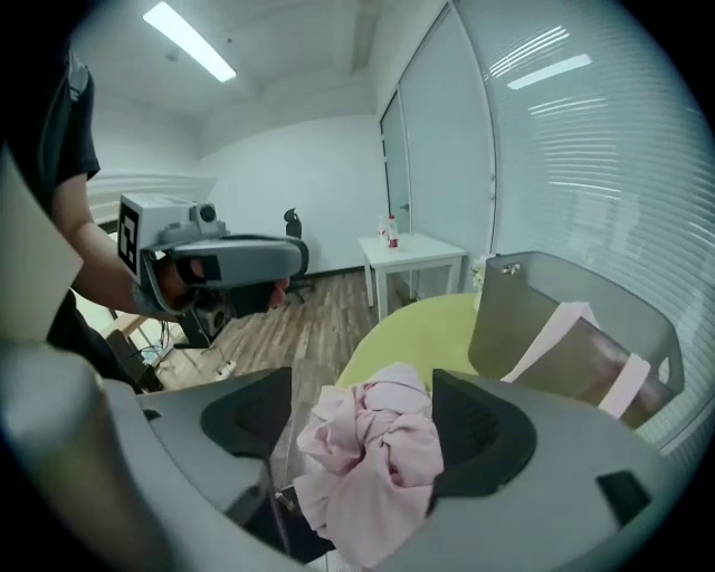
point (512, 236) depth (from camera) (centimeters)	60.8
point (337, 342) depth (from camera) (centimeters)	144.1
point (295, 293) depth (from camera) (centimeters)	221.5
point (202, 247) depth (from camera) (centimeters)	8.7
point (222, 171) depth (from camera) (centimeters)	194.1
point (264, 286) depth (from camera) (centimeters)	15.8
